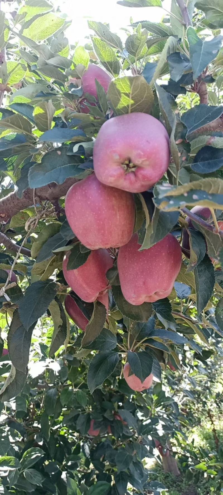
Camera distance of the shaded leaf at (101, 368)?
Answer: about 30.2 inches
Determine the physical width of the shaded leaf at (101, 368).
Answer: about 1.3 inches
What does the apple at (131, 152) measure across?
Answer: about 2.8 inches
